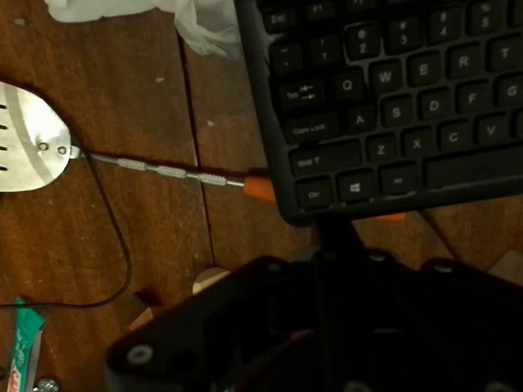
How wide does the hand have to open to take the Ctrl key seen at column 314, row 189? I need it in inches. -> Close to 0.8 inches.
